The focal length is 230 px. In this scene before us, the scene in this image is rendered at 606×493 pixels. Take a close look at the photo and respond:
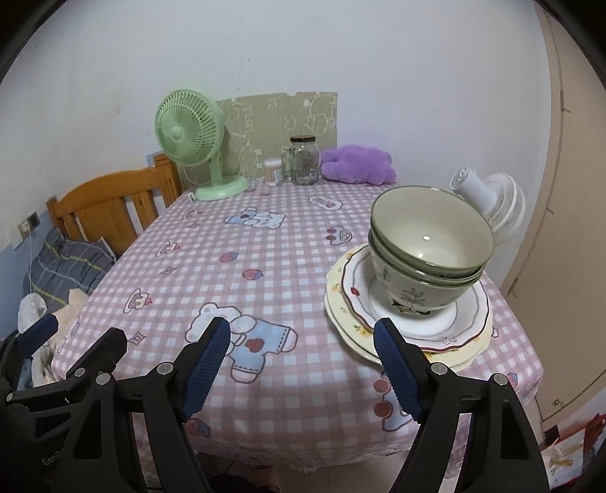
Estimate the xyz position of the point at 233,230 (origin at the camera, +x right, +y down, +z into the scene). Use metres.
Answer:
(-0.135, -0.058, 0.447)

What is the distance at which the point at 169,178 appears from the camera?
0.684 meters

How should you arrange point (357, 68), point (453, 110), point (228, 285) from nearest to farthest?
point (228, 285), point (357, 68), point (453, 110)

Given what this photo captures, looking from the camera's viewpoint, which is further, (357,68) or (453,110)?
(453,110)

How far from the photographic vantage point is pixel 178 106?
0.402 metres

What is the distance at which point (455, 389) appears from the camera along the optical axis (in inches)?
2.28

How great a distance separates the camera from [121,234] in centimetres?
82.1

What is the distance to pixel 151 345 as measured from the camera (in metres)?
0.233

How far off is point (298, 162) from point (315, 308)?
46.7cm

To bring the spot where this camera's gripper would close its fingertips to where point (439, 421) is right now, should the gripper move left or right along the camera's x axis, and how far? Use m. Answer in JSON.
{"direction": "right", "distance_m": 0.039}

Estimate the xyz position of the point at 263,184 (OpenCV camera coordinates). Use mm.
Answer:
(-113, -229, 673)

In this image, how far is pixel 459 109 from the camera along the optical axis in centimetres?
55.5

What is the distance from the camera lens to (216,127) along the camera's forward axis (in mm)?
454

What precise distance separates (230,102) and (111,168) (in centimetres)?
57.2

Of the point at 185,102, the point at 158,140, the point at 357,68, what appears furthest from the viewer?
the point at 357,68

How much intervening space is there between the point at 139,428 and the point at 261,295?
9.11 inches

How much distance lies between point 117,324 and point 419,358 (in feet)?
1.193

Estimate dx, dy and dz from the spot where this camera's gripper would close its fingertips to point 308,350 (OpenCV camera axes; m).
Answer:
(0.006, 0.059, 0.104)

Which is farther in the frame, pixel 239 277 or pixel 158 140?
pixel 158 140

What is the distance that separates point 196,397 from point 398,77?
84.6 cm

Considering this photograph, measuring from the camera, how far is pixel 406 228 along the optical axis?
0.750 ft

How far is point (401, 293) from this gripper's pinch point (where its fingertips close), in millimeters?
108

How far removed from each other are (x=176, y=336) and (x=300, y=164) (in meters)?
0.535

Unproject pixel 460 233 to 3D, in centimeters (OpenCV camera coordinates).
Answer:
(16.7, -2.7, 20.3)

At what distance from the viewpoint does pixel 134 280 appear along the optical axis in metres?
0.331

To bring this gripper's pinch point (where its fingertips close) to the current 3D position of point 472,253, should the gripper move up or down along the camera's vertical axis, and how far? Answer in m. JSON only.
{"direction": "up", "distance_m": 0.043}

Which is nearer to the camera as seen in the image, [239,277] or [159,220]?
[239,277]
